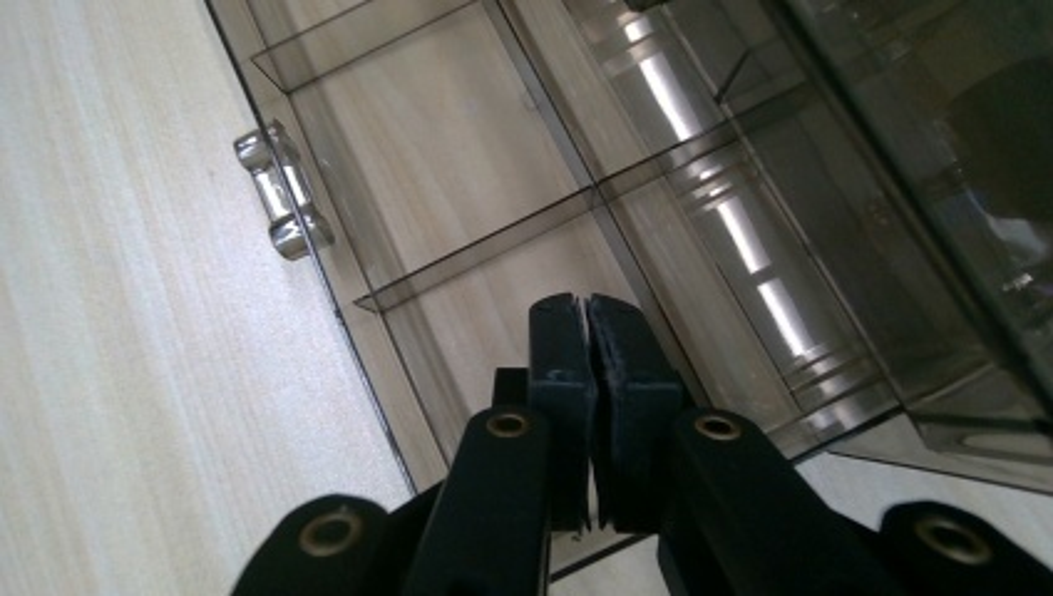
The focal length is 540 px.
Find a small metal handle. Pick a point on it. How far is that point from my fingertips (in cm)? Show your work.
Where the fingertips would meet: pixel (568, 329), depth ≈ 11.2 cm
Small metal handle: pixel (249, 145), depth ≈ 13.5 cm
Forward = object depth - fingertip depth = 13.5 - 11.2 = 2.3 cm
Right of the fingertips ≈ -7.8 cm
Down from the fingertips ≈ -4.5 cm
Total distance = sqrt(forward^2 + right^2 + down^2) = sqrt(2.3^2 + (-7.8)^2 + (-4.5)^2) = 9.3 cm
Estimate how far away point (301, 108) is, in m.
0.156
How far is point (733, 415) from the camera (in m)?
0.071
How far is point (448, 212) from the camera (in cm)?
15.0
